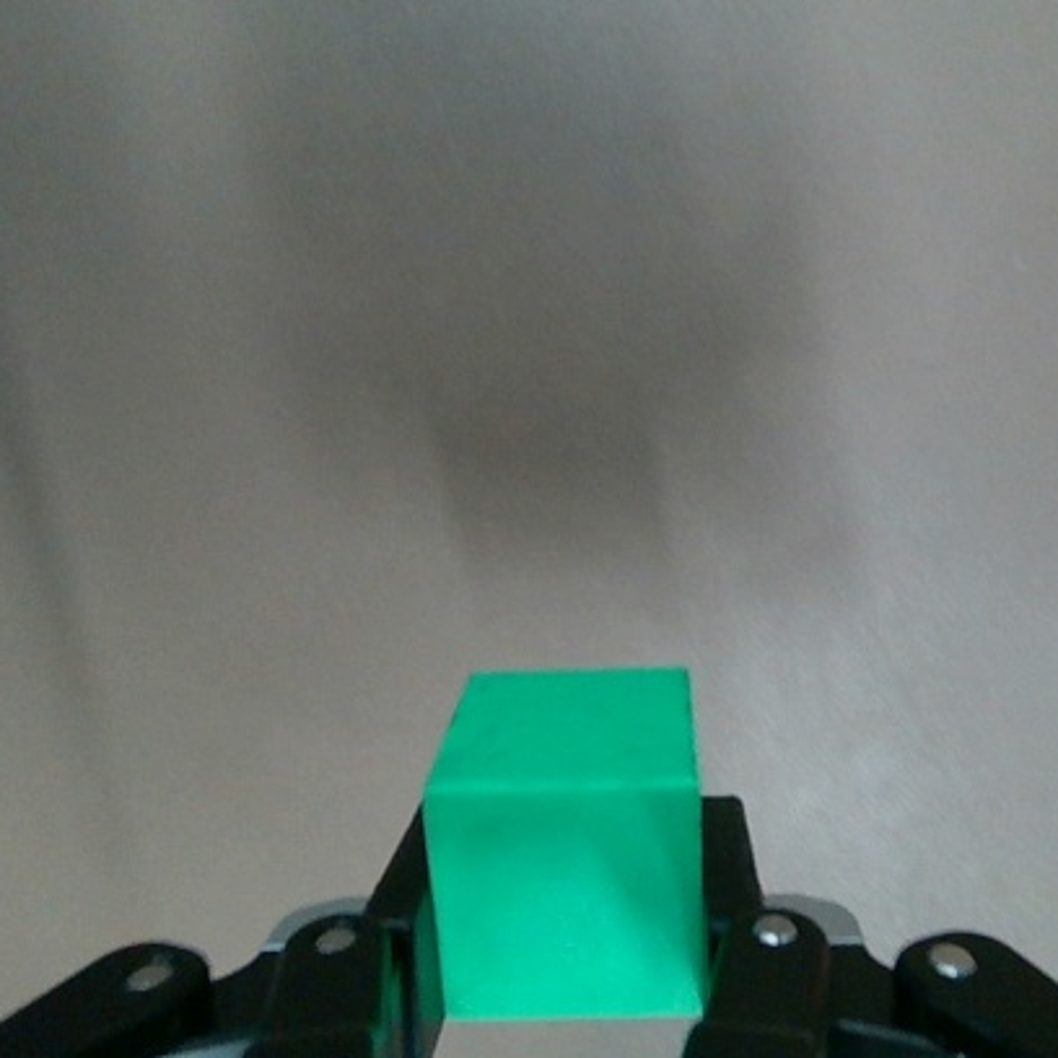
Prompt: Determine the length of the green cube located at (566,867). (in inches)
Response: 1.9 in

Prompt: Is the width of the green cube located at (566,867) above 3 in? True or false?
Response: false

